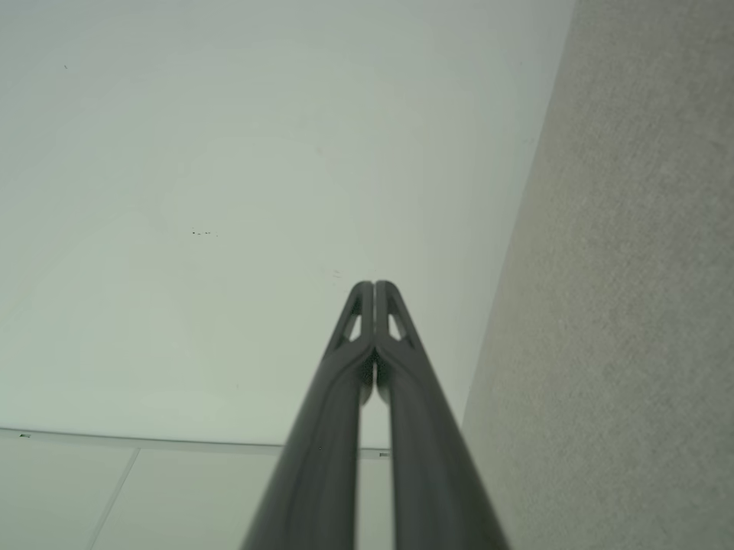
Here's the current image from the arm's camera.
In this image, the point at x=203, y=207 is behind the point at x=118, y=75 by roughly thirteen centimetres.
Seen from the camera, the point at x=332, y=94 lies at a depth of fifty-four centimetres.
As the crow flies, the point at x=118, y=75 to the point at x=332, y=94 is thirty-one centimetres.
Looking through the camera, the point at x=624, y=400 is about twenty centimetres away.
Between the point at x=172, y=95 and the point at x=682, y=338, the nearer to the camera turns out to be the point at x=682, y=338.
